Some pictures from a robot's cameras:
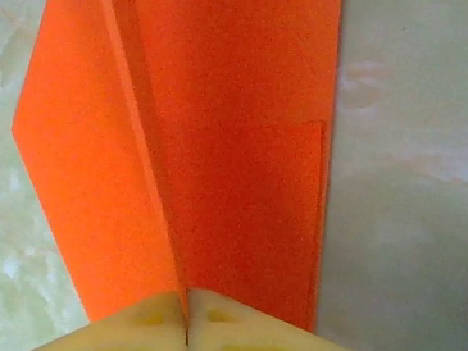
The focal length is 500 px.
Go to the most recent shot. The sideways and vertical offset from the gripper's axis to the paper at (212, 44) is 0.6 cm to the right and 4.0 cm up.
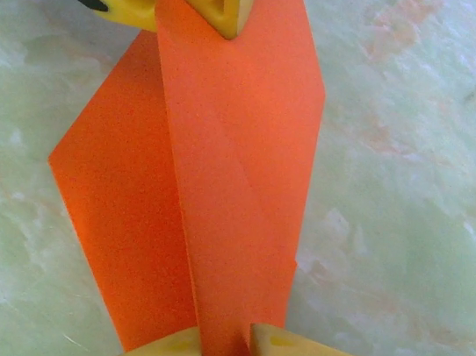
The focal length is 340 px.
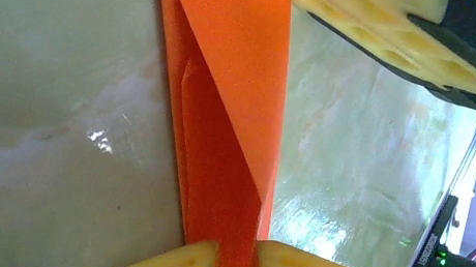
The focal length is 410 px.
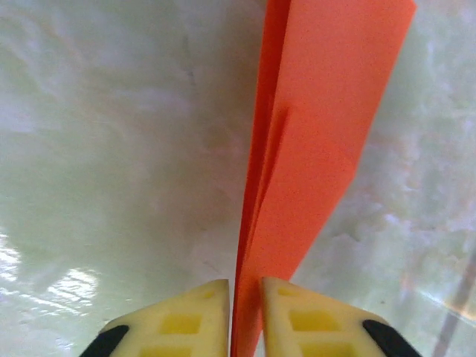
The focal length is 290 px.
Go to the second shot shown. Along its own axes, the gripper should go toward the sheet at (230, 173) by 0.0 cm to the right and 3.9 cm up.
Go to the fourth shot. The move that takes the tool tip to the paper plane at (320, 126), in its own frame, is 3.9 cm to the right, 3.5 cm up and 7.5 cm forward.
